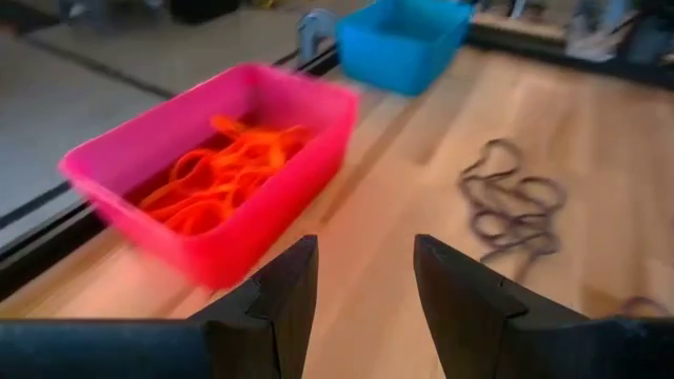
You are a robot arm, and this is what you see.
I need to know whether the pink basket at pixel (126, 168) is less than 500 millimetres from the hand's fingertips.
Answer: Yep
